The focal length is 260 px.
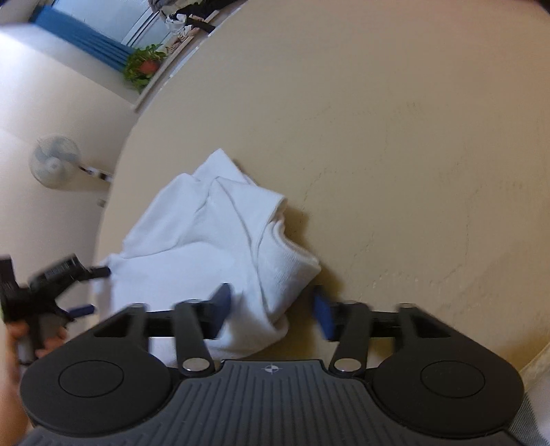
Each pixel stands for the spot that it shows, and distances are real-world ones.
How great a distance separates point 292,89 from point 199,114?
301 mm

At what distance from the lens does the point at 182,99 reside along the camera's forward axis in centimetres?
74.5

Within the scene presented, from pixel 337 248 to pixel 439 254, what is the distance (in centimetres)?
8.0

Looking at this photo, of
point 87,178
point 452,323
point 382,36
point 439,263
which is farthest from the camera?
point 87,178

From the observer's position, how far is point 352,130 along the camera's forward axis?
23.0 cm

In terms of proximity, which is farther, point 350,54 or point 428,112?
point 350,54

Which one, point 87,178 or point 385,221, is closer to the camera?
point 385,221

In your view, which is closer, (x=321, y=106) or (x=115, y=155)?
(x=321, y=106)

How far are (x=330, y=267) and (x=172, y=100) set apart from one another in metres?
0.959

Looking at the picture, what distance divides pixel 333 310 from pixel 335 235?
0.110 metres

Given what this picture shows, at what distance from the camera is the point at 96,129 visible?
161.7 centimetres

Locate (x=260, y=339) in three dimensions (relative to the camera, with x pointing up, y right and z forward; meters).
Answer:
(-0.063, -0.008, 0.142)

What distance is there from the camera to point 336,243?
200 millimetres

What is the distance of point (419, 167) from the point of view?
0.573ft

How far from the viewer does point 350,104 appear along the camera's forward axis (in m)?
0.243

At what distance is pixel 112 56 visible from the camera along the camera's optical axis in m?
1.624

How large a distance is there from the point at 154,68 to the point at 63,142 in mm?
990

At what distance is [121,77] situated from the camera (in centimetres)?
172.4

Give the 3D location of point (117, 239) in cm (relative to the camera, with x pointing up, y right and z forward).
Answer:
(-1.9, -42.3, 60.8)

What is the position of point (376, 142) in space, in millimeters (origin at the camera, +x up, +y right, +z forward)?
(81, 92, 208)

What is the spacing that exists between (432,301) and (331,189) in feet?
0.422

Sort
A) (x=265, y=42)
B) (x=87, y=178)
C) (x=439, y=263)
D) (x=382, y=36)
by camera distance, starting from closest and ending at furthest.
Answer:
(x=439, y=263), (x=382, y=36), (x=265, y=42), (x=87, y=178)

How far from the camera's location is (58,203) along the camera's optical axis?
1.471 m
